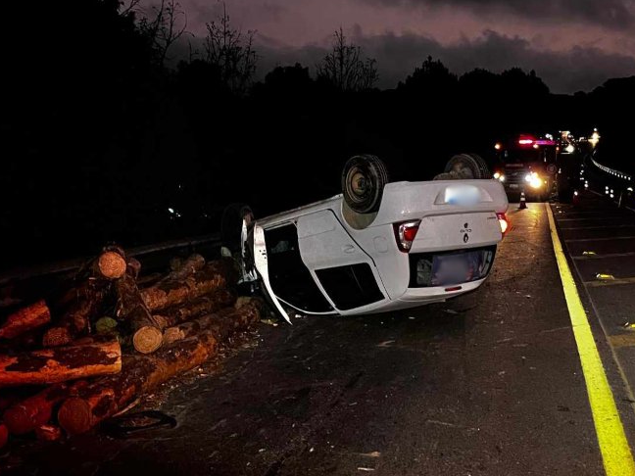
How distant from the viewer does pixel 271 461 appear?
3.85m

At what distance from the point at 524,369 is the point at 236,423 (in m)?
2.45

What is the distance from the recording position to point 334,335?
6.80 metres

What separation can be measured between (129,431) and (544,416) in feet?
9.41

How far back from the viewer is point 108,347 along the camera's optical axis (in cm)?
516

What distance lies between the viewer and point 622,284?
9.02 m

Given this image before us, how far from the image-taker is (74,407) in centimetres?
457

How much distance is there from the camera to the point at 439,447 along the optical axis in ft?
12.8

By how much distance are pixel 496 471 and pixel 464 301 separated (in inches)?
184

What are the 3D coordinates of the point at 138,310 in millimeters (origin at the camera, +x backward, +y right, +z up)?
(-6124, -1686, -691)

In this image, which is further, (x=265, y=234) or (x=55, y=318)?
(x=265, y=234)

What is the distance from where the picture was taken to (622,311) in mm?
7279

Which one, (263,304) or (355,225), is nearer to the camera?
(355,225)

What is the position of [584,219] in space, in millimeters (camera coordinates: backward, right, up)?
(-20382, 8819, 593)

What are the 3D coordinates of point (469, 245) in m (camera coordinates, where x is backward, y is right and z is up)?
(-6.41, 1.57, -0.08)

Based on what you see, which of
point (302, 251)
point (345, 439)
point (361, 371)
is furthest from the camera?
point (302, 251)

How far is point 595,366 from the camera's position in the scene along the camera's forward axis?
17.3ft

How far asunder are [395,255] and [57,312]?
3.18 meters

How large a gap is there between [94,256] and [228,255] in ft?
7.53

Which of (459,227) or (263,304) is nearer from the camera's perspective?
(459,227)

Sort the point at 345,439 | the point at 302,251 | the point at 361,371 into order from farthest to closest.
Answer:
the point at 302,251, the point at 361,371, the point at 345,439

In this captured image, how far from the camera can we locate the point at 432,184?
19.9 ft

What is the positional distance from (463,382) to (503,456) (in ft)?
4.45
